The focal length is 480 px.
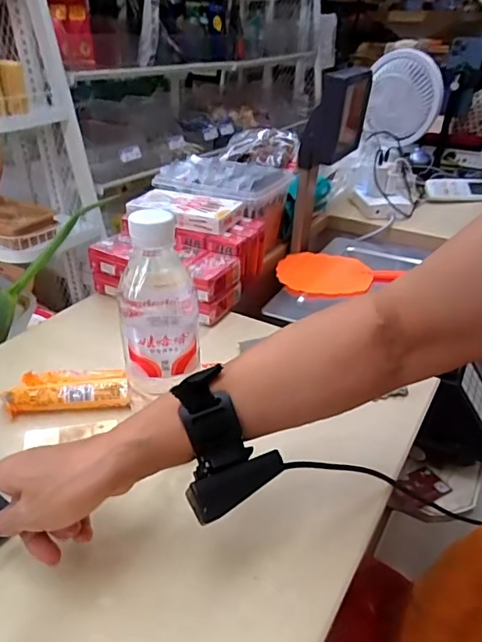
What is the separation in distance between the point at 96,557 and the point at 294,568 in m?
0.15

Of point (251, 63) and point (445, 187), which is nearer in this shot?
point (445, 187)

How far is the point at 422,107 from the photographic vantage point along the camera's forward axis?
114.7cm

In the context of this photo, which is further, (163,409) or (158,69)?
(158,69)

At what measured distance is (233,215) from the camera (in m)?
0.72

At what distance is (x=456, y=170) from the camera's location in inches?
48.21

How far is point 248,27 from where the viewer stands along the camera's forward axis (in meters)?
2.36

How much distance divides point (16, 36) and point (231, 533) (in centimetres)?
170.3

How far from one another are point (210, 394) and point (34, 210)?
1.52m

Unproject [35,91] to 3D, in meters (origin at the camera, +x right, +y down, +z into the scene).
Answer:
(-0.630, -0.686, 1.573)

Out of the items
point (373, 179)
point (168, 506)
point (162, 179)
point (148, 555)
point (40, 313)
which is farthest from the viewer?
point (40, 313)

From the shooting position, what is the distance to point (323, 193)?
97.4 cm

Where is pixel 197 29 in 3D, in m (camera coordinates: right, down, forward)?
(-0.169, -1.088, 2.000)

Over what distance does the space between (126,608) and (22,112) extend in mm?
1502

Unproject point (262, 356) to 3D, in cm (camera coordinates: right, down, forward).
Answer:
(1.4, 2.7, 33.1)

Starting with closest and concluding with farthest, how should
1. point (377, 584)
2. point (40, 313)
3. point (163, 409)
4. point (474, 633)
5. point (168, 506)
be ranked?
point (163, 409) → point (168, 506) → point (474, 633) → point (377, 584) → point (40, 313)

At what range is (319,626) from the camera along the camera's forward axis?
0.32m

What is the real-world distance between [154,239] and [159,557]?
239 millimetres

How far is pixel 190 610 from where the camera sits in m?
0.32

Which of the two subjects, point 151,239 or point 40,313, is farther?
point 40,313

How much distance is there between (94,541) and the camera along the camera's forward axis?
363 mm

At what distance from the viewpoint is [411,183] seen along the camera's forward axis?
116.9 cm

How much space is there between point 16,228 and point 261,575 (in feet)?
4.66
